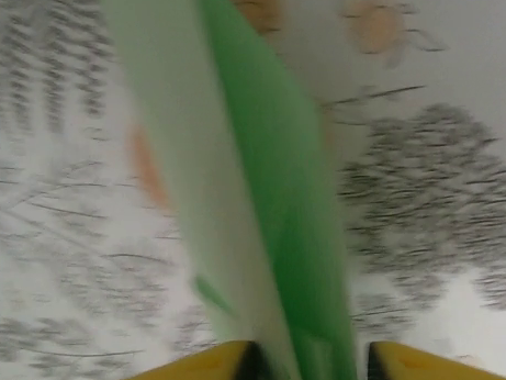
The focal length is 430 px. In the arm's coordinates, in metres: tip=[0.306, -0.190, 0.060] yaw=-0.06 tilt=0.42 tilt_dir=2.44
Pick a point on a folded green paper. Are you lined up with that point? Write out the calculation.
Folded green paper: at (245, 214)
Going straight down, the gripper lands at: (360, 283)
Offset right in the picture ≈ -0.031 m
Offset up in the picture ≈ 0.024 m
Picture right, in the arm's axes = (cos(yaw), sin(yaw)) = (cos(-0.06), sin(-0.06)) = (0.998, -0.060)
Picture up, in the arm's axes = (-sin(yaw), cos(yaw)) = (0.060, 0.998)
Move = offset right × picture right + offset up × picture up = -0.031 × (0.998, -0.060) + 0.024 × (0.060, 0.998) = (-0.029, 0.026) m
Target = tip + move = (0.306, -0.190) + (-0.029, 0.026) = (0.277, -0.164) m
Length of the move = √((-0.029)² + 0.026²) = 0.039 m
Lined up (within 0.02 m)? 0.039 ≥ 0.02, so no
